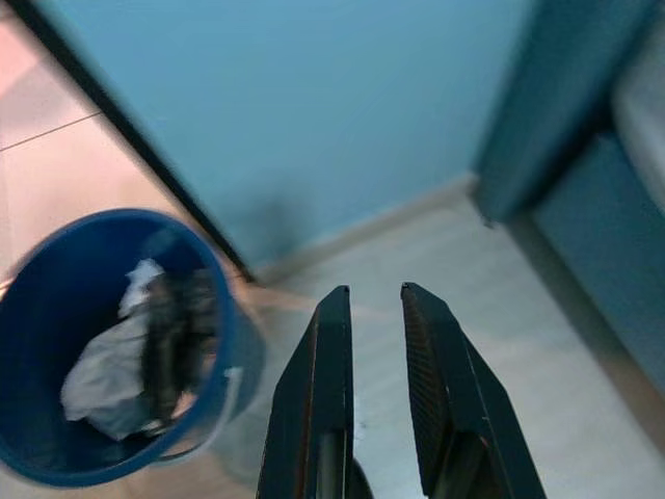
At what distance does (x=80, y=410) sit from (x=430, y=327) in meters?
0.522

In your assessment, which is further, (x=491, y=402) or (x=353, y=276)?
(x=353, y=276)

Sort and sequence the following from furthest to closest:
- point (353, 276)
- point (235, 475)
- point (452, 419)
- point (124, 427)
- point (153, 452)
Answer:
point (353, 276)
point (235, 475)
point (124, 427)
point (153, 452)
point (452, 419)

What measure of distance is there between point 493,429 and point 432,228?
75.1 centimetres

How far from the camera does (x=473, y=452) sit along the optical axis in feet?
0.215

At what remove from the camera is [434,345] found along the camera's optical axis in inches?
3.11

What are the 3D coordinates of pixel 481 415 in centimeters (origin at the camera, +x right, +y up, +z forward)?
(2.4, -2.7, 6.7)

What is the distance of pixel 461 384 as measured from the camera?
0.071 metres

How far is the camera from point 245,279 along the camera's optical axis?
0.733 m

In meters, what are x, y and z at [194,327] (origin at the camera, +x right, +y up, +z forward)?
(-0.173, -0.105, 0.529)

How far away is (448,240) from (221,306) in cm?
47.1

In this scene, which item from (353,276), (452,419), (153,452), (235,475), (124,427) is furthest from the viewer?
(353,276)

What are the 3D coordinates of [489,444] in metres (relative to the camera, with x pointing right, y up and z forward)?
(0.024, -0.030, 0.063)

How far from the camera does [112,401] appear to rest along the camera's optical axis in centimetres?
49.7

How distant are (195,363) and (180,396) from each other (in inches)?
1.70

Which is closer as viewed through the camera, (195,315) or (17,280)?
(17,280)

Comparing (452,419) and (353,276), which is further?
(353,276)

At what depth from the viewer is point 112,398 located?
0.498 metres

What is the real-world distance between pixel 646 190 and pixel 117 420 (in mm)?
656

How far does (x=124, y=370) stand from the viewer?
1.684 ft

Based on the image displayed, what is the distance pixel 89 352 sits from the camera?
1.625 ft

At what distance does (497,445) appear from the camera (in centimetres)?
6.3

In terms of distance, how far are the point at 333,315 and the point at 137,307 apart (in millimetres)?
514
